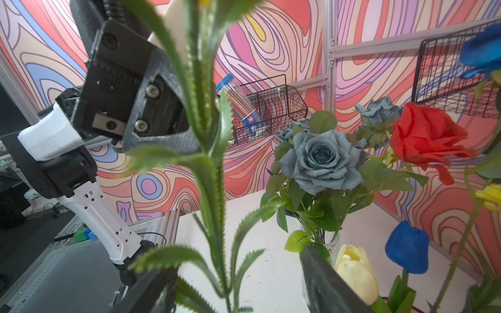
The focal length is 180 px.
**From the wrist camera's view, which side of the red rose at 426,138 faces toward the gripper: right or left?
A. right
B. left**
B

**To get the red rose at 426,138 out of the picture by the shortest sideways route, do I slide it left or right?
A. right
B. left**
A

